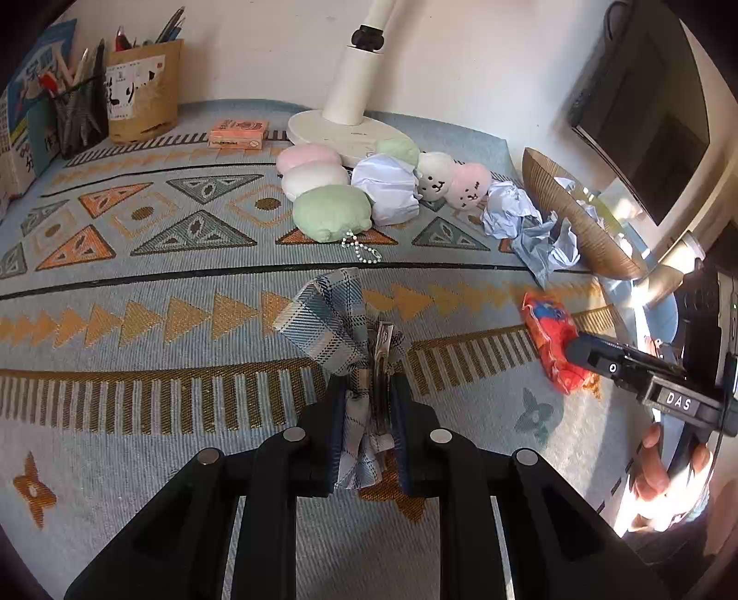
From this vantage point, how far off is pixel (x=600, y=220) in cm? Use a full sentence. -> From where the picture was taken, pixel (x=600, y=220) is about 25.6 cm away.
What is the depth value of pixel (x=149, y=323) in cm? Use a full sentence. -> Pixel (x=149, y=323) lies at roughly 11.6 cm from the camera.
does pixel (x=242, y=391) sit further than 20 cm away from the lens
Reply YES or NO. -> NO
How far does the camera sit from pixel (x=467, y=211) in cm? Use a full sentence. -> The depth of pixel (x=467, y=211) is 27.6 cm.
Pixel (x=288, y=261) further away than pixel (x=153, y=469)? Reply YES or NO. -> YES
Measure the straight-line distance from pixel (x=139, y=176) to pixel (x=242, y=391). Give it in cm. Use a full sentence. -> Pixel (x=242, y=391) lies at a distance from pixel (x=139, y=176) of about 22.2 cm.
Measure how far pixel (x=600, y=220) and pixel (x=288, y=261) are from each other. Give it in cm. Use a full sentence. -> The vector from pixel (x=600, y=220) to pixel (x=288, y=261) has a length of 36.6 cm.
